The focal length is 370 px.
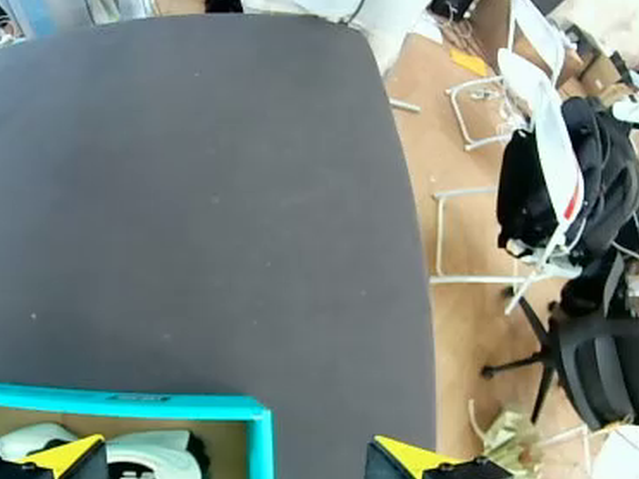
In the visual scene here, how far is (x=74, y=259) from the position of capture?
14.26 inches

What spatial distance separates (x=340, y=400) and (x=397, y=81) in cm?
172.8

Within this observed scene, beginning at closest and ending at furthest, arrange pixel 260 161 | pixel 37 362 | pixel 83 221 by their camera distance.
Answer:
pixel 37 362
pixel 83 221
pixel 260 161

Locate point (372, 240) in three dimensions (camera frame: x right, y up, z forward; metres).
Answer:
(0.069, 0.000, 0.469)

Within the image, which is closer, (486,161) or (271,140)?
(271,140)

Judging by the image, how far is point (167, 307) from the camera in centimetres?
37.3

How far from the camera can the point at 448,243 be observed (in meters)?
1.451

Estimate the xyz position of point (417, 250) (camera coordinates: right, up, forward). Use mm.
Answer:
(133, -11, 483)

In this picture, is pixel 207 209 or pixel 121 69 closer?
pixel 207 209

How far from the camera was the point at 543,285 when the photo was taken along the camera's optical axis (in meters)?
1.564

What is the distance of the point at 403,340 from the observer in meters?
0.432

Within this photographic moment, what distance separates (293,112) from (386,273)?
261mm

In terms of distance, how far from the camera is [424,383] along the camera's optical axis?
16.56 inches

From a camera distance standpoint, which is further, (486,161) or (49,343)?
(486,161)

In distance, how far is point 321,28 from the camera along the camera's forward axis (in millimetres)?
615

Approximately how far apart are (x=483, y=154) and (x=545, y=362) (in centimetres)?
103.7

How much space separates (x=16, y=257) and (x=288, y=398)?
383 millimetres

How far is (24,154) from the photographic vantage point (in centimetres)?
39.2

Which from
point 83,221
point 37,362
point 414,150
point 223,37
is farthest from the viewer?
point 414,150

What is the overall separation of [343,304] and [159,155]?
30.1 centimetres

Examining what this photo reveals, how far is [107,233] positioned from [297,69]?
1.267ft

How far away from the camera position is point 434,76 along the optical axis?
1.856 meters

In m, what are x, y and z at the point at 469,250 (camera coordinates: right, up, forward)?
(0.644, -0.024, 1.470)
